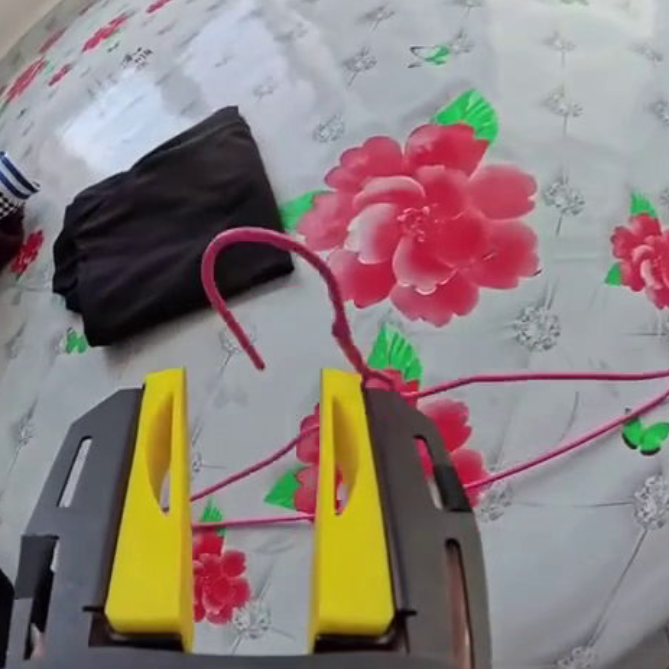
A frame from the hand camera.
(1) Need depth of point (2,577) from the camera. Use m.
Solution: 0.351 m, roughly.
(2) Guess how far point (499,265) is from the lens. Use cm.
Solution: Estimated at 37.6 cm.
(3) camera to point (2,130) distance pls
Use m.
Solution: Estimated at 0.958 m.
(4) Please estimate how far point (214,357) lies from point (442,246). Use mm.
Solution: My estimate is 260 mm.
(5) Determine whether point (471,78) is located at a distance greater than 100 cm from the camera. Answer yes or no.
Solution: no
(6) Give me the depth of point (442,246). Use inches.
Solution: About 15.6 in from the camera.
